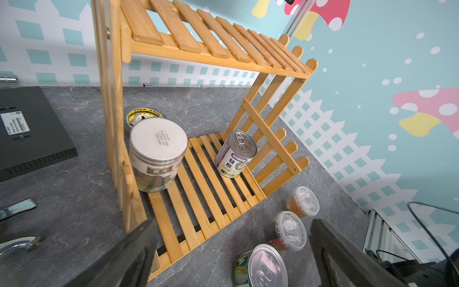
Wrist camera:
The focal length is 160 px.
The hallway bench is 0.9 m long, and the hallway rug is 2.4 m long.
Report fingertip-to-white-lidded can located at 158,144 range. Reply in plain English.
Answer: Distance from the fingertips to the white-lidded can located at 158,144: 19.0 cm.
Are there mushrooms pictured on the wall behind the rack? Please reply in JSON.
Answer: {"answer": "yes"}
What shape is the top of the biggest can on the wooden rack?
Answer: Round, like a disc
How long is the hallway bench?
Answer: The hallway bench is 0.9 m long.
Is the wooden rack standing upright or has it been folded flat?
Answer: The wooden rack is standing upright.
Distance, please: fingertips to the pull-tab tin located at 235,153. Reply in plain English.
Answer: Distance from the claw tips to the pull-tab tin located at 235,153 is estimated at 24.4 cm.
